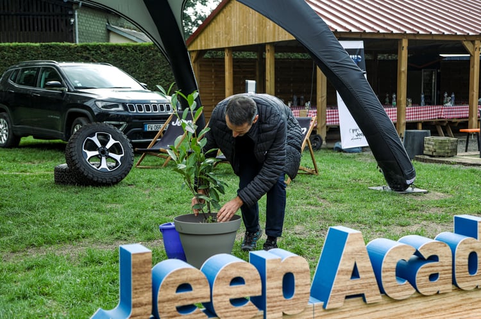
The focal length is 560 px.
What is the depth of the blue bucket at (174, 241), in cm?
396.7
